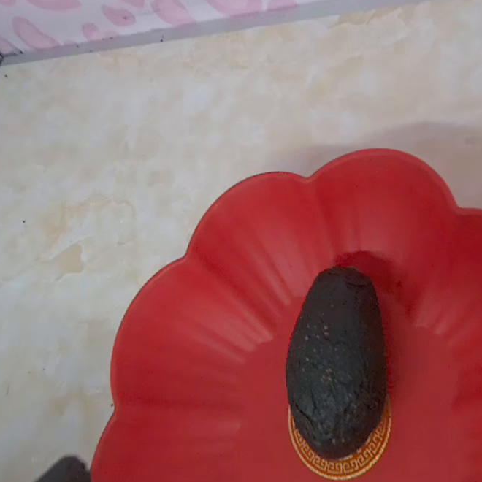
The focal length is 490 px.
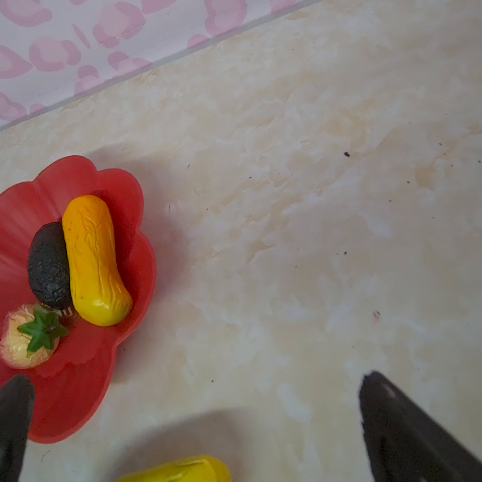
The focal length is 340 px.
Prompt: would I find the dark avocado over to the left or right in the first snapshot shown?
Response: Right

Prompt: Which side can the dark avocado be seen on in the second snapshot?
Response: Left

